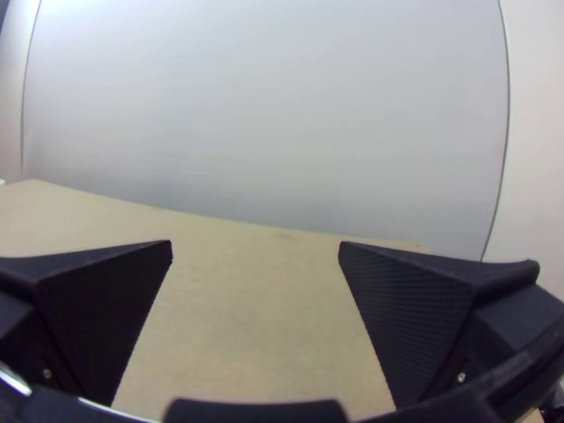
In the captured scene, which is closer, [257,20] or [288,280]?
[288,280]

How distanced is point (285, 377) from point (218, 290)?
0.515ft

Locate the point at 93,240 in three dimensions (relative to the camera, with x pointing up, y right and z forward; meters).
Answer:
(-0.060, -0.324, 0.385)

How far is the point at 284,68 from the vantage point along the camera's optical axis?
0.587 metres

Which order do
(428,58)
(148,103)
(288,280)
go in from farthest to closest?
(148,103)
(428,58)
(288,280)

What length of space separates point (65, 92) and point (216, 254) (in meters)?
0.871

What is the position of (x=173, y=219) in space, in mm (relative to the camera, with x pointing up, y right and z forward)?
(-21, -228, 538)

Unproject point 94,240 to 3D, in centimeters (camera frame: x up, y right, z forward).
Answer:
(-6.1, -32.3, 38.5)

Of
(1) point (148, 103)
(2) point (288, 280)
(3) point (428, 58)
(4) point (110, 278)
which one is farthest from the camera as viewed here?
(1) point (148, 103)

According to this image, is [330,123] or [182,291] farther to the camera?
[330,123]

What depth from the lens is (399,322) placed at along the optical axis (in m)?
0.070

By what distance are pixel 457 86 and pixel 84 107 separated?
1.144 meters

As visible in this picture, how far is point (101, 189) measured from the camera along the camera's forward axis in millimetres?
752

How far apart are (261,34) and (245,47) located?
0.171 ft

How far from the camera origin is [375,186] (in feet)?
2.120

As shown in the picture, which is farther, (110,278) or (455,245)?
(455,245)

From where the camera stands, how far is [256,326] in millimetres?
278

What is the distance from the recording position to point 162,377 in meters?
0.187

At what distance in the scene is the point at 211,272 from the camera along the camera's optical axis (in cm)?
37.2

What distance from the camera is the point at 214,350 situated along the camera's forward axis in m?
0.233

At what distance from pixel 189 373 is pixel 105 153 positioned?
2.553 feet

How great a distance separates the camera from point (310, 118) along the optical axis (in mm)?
618

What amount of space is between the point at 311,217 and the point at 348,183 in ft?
0.415
